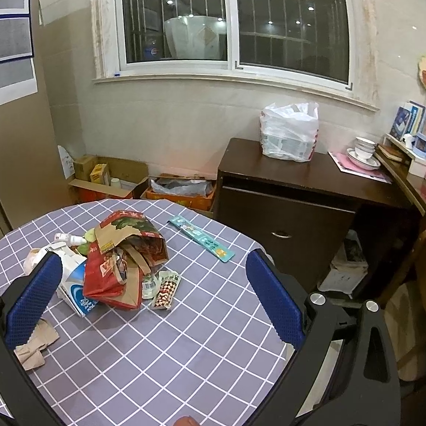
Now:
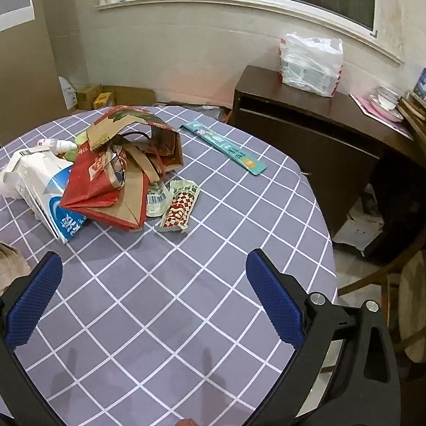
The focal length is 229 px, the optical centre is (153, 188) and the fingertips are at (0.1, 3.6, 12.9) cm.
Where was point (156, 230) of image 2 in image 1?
[149, 308]
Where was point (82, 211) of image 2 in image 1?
[97, 298]
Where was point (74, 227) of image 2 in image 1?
[90, 306]
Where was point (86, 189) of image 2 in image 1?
[101, 284]
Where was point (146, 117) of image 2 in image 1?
[140, 225]
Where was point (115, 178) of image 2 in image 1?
[120, 278]
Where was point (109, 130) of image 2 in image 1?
[114, 238]
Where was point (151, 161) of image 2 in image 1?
[144, 258]
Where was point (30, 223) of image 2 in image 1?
[53, 300]
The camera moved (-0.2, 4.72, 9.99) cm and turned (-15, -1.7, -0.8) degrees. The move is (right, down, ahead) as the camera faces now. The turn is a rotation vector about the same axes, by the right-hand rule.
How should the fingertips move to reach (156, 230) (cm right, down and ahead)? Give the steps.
In image 1: (149, 308)
Lens distortion: too large to triangulate
Depth by eye ≈ 23.2 cm
Right of the camera = (x - centre x) · depth / focal length = (156 - 153) · 23.2 / 229 = 0.3 cm
Down from the camera = (y - centre y) · depth / focal length = (230 - 188) · 23.2 / 229 = 4.3 cm
Offset = (right, down, depth) - fingertips = (0.3, 4.3, 23.2) - (0.1, 3.6, 12.9) = (0.2, 0.7, 10.3) cm
Would the fingertips close on that exact spot? no
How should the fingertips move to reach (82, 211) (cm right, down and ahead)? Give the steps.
In image 1: (97, 298)
Lens distortion: too large to triangulate
Depth by eye ≈ 18.9 cm
Right of the camera ≈ -6.1 cm
Down from the camera ≈ 2.0 cm
Offset = (right, down, depth) - fingertips = (-6.1, 2.0, 18.9) - (0.1, 3.6, 12.9) = (-6.2, -1.6, 6.0) cm
Would the fingertips close on that exact spot? no
